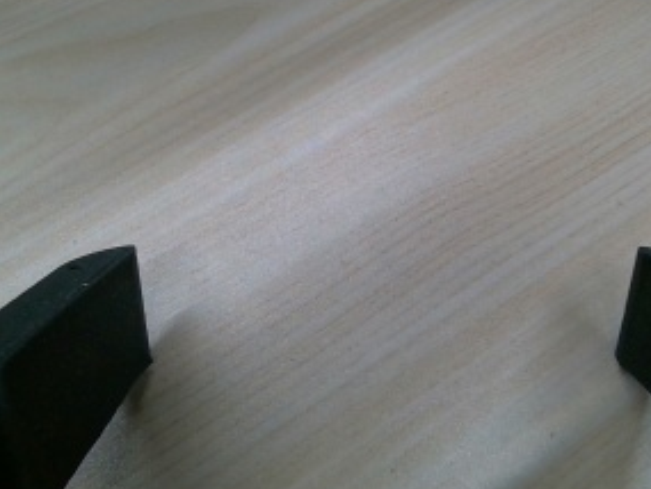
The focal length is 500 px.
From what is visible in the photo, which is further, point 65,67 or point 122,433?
point 65,67

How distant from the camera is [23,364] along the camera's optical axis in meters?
0.067

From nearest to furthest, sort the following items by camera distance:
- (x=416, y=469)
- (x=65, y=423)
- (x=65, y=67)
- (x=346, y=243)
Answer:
(x=65, y=423) < (x=416, y=469) < (x=346, y=243) < (x=65, y=67)

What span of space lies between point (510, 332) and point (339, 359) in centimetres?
4.9

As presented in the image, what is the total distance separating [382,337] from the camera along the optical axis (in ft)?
0.460

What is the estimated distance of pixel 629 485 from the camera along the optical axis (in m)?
0.120

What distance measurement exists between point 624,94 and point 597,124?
21 mm

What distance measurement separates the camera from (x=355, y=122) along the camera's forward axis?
179 millimetres

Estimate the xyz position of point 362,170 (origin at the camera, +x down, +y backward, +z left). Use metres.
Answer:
(-0.025, -0.168, -0.012)

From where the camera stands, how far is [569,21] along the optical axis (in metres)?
0.204

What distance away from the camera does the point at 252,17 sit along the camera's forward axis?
20.4 cm

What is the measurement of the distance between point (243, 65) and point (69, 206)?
0.271 feet

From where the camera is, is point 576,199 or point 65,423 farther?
point 576,199

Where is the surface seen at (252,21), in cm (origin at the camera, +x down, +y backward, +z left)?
(-9.1, -20.3, 3.0)

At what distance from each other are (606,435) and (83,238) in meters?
0.160

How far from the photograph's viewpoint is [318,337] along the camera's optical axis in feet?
0.461

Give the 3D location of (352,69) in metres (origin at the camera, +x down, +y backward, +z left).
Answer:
(-0.068, -0.192, -0.011)

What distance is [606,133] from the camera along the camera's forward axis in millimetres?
174

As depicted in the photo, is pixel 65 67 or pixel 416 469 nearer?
pixel 416 469

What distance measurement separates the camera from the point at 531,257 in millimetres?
150

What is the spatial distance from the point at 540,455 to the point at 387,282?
6.0 centimetres

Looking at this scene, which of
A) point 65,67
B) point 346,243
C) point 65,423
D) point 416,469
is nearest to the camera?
point 65,423

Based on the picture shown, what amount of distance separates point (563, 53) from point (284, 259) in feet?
0.463
